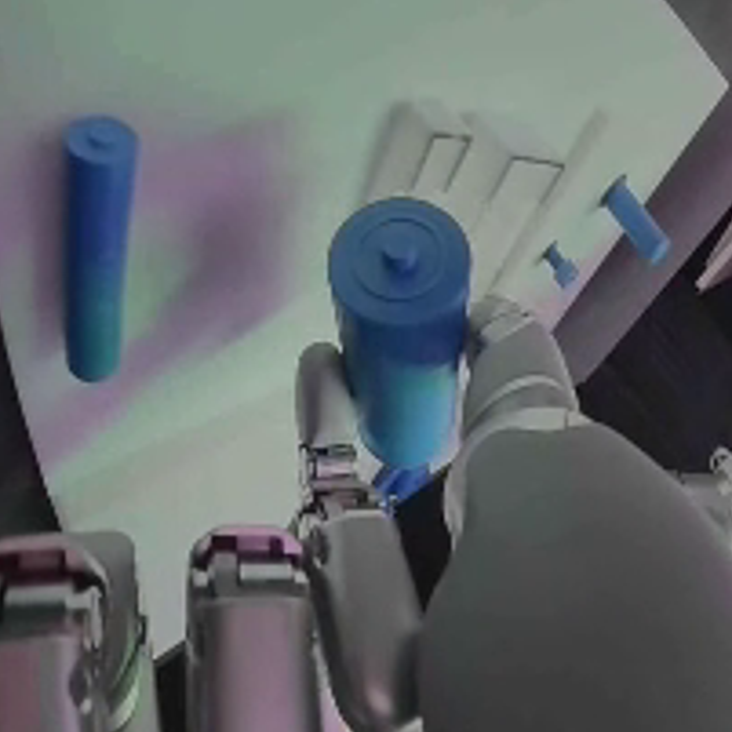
1. What is the distance between the camera and point (71, 391)?
Options: 236 millimeters | 437 millimeters | 69 millimeters | 128 millimeters
128 millimeters
2. In this image, is point (209, 74) over 200 millimeters away from the camera?
Options: Yes | No
No
3. How far would I have to move to get from point (566, 81) to point (71, 311) in a straight line?
Options: 177 millimeters | 363 millimeters
177 millimeters
4. what is distance of point (435, 38) to the camera
Options: 420 millimeters | 232 millimeters | 128 millimeters | 71 millimeters
128 millimeters
5. Taking depth into account, what's the distance between point (311, 187) and point (209, 74)?
Options: 27 millimeters | 46 millimeters
46 millimeters
6. Looking at this photo, is point (71, 311) farther from the camera than point (311, 187)?
Options: No | Yes
No
